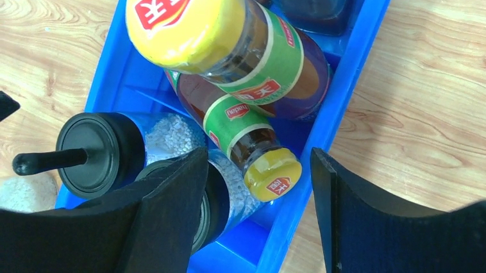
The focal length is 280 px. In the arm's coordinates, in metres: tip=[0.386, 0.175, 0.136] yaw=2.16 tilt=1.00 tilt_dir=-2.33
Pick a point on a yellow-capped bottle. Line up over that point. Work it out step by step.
Yellow-capped bottle: at (204, 32)
Spot straight below the gripper: (259, 153)
Offset right in the image: about 0.019 m, ignoring height (the point only appears left of the landing spot because of the viewpoint)
Offset up in the image: about 0.033 m
Image right, in the arm's axes = (cos(yaw), sin(yaw)) = (cos(2.16), sin(2.16)) = (-0.556, 0.831)
Image up, in the arm's axes = (-sin(yaw), cos(yaw)) = (-0.831, -0.556)
Move = offset right * image right + offset up * image up = 0.019 * (-0.556, 0.831) + 0.033 * (-0.831, -0.556) = (-0.038, -0.003) m
New position = tip + move = (0.386, 0.175) + (-0.038, -0.003) = (0.348, 0.172) m
Distance to move = sqrt((-0.038)^2 + (-0.003)^2) = 0.038 m
Lined up to begin with (within 0.02 m)? 0.038 >= 0.02, so no
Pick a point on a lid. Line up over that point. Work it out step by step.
Lid: at (186, 0)
Spot straight below the gripper: (259, 153)
Offset right in the image: about 0.014 m, ignoring height (the point only appears left of the landing spot because of the viewpoint)
Offset up in the image: about 0.042 m
Image right, in the arm's axes = (cos(yaw), sin(yaw)) = (cos(2.16), sin(2.16)) = (-0.556, 0.831)
Image up, in the arm's axes = (-sin(yaw), cos(yaw)) = (-0.831, -0.556)
Move = offset right * image right + offset up * image up = 0.014 * (-0.556, 0.831) + 0.042 * (-0.831, -0.556) = (-0.043, -0.012) m
New position = tip + move = (0.386, 0.175) + (-0.043, -0.012) = (0.343, 0.163) m
Distance to move = sqrt((-0.043)^2 + (-0.012)^2) = 0.045 m
Lined up to begin with (within 0.02 m)? 0.045 >= 0.02, so no
